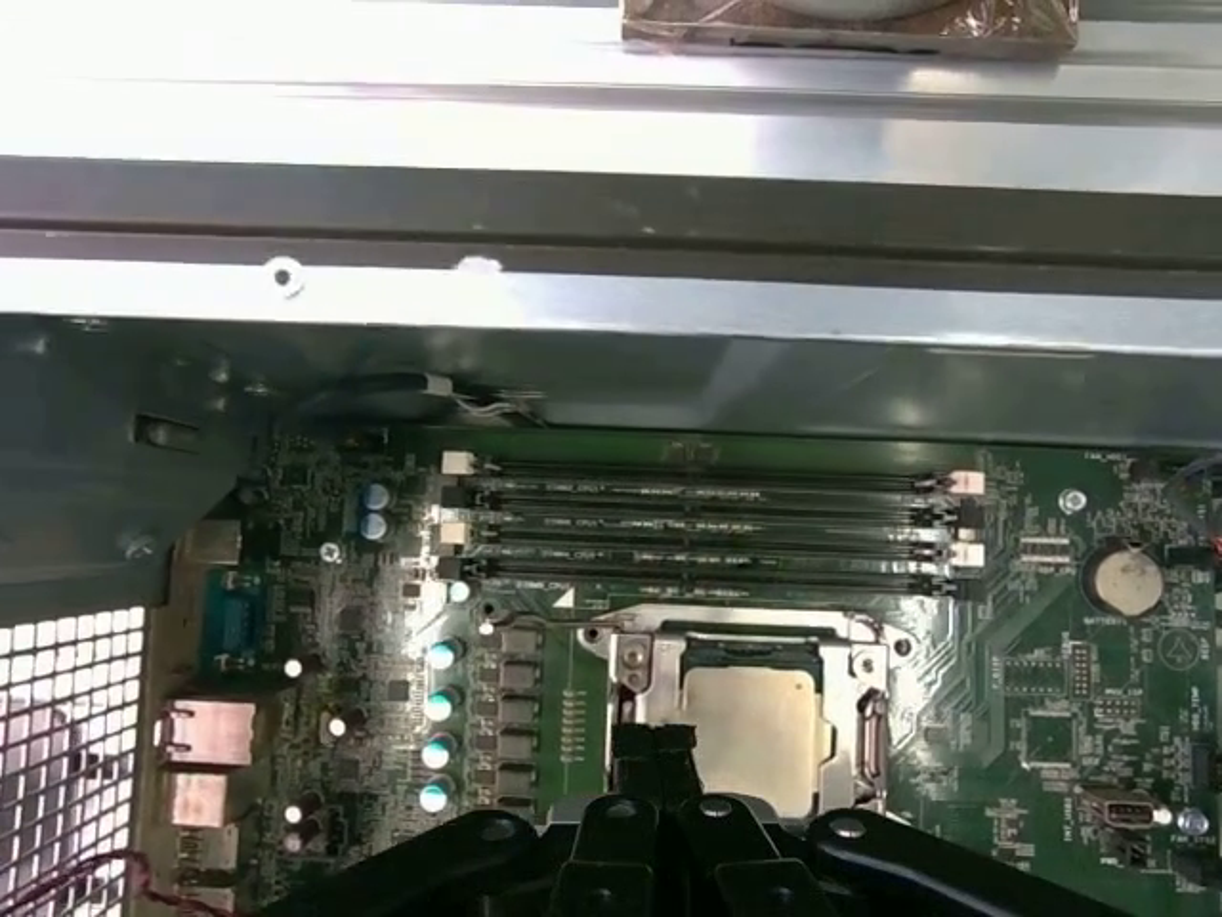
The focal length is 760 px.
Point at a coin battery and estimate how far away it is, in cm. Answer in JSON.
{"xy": [1125, 579], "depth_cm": 22.4}
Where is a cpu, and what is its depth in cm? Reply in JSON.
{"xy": [755, 726], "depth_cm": 22.0}
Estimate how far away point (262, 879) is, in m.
0.225
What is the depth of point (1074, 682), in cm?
22.8
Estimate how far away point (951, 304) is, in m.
0.086
